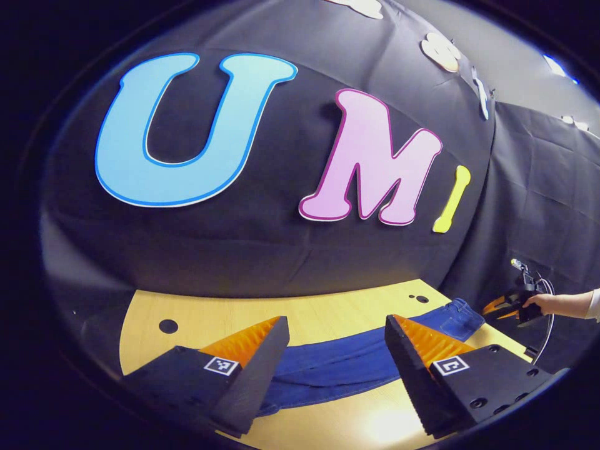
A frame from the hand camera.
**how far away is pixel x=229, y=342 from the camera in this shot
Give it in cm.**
9.4 centimeters

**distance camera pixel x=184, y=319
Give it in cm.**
39.0 centimeters

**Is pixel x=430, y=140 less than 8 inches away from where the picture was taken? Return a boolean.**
false

